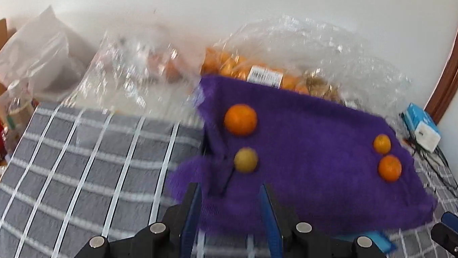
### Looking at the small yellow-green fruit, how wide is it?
2.5 centimeters.

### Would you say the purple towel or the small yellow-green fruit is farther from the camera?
The purple towel.

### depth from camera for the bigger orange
23.2 centimeters.

